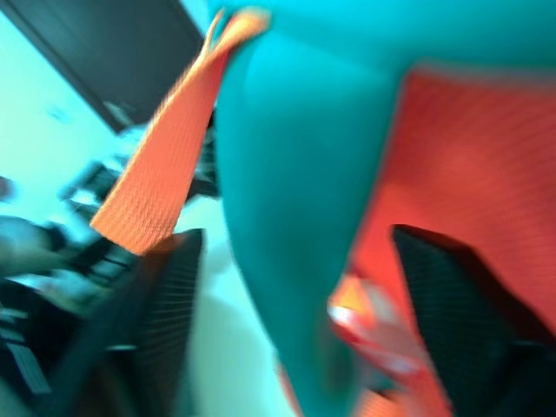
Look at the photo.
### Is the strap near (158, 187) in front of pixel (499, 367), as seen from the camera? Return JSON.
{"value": false}

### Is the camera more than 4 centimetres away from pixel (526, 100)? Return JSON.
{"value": true}

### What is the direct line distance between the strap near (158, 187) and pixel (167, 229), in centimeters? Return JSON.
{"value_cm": 1.2}

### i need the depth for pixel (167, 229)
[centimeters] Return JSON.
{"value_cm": 9.7}

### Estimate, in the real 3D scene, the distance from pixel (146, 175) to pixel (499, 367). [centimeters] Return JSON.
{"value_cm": 9.1}

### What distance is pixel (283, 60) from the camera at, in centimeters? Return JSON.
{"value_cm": 8.4}

